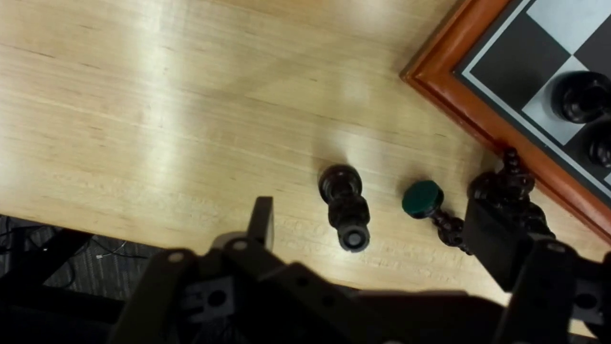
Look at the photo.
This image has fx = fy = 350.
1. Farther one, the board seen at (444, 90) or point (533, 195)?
Point (533, 195)
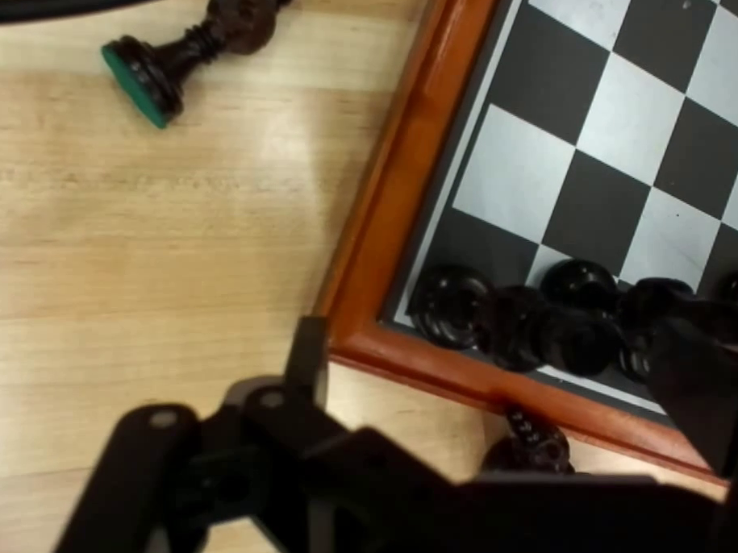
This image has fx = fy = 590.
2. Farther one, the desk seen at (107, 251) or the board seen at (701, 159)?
The board
